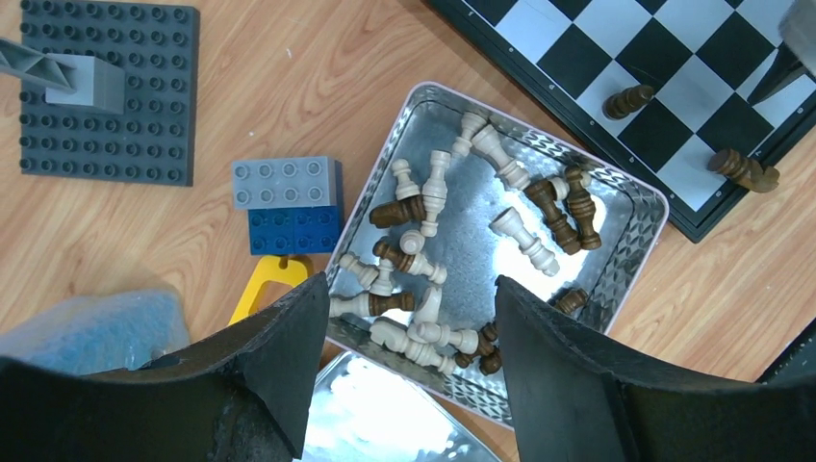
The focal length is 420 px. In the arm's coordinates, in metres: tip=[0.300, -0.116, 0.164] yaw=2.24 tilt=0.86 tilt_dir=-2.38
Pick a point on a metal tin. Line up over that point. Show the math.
Metal tin: pixel (480, 255)
Going straight down, the gripper lands at: (432, 253)
Offset right in the image ~ 0.034 m
Offset up in the image ~ -0.001 m
Image right, in the arm's axes = (cos(yaw), sin(yaw)) = (cos(2.24), sin(2.24)) = (-0.620, 0.784)
Image up, in the arm's axes = (-sin(yaw), cos(yaw)) = (-0.784, -0.620)
Move = offset right * image right + offset up * image up = 0.034 * (-0.620, 0.784) + (-0.001) * (-0.784, -0.620) = (-0.020, 0.027) m
New position = tip + move = (0.300, -0.116) + (-0.020, 0.027) = (0.280, -0.089) m
Distance to move = sqrt((-0.020)**2 + 0.027**2) = 0.034 m
Lined up before the move (within 0.02 m)? 0.034 >= 0.02, so no
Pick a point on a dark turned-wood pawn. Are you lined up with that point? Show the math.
Dark turned-wood pawn: pixel (539, 192)
Going straight down, the gripper lands at: (432, 253)
Offset right in the image ~ 0.070 m
Offset up in the image ~ 0.044 m
Image right, in the arm's axes = (cos(yaw), sin(yaw)) = (cos(2.24), sin(2.24)) = (-0.620, 0.784)
Image up, in the arm's axes = (-sin(yaw), cos(yaw)) = (-0.784, -0.620)
Move = offset right * image right + offset up * image up = 0.070 * (-0.620, 0.784) + 0.044 * (-0.784, -0.620) = (-0.078, 0.028) m
New position = tip + move = (0.300, -0.116) + (-0.078, 0.028) = (0.222, -0.088) m
Distance to move = sqrt((-0.078)**2 + 0.028**2) = 0.083 m
Lined up (within 0.02 m)? 0.083 >= 0.02, so no
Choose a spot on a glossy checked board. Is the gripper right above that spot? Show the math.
Glossy checked board: pixel (579, 48)
Going straight down, the gripper lands at: (432, 253)
Offset right in the image ~ 0.094 m
Offset up in the image ~ 0.136 m
Image right, in the arm's axes = (cos(yaw), sin(yaw)) = (cos(2.24), sin(2.24)) = (-0.620, 0.784)
Image up, in the arm's axes = (-sin(yaw), cos(yaw)) = (-0.784, -0.620)
Move = offset right * image right + offset up * image up = 0.094 * (-0.620, 0.784) + 0.136 * (-0.784, -0.620) = (-0.165, -0.011) m
New position = tip + move = (0.300, -0.116) + (-0.165, -0.011) = (0.135, -0.127) m
Distance to move = sqrt((-0.165)**2 + (-0.011)**2) = 0.165 m
Lined up (within 0.02 m)? 0.165 >= 0.02, so no
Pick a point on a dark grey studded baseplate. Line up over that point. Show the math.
Dark grey studded baseplate: pixel (131, 148)
Going straight down, the gripper lands at: (432, 253)
Offset right in the image ~ -0.221 m
Offset up in the image ~ 0.073 m
Image right, in the arm's axes = (cos(yaw), sin(yaw)) = (cos(2.24), sin(2.24)) = (-0.620, 0.784)
Image up, in the arm's axes = (-sin(yaw), cos(yaw)) = (-0.784, -0.620)
Move = offset right * image right + offset up * image up = -0.221 * (-0.620, 0.784) + 0.073 * (-0.784, -0.620) = (0.080, -0.219) m
New position = tip + move = (0.300, -0.116) + (0.080, -0.219) = (0.380, -0.335) m
Distance to move = sqrt(0.080**2 + (-0.219)**2) = 0.233 m
Lined up before the move (within 0.02 m)? 0.233 >= 0.02, so no
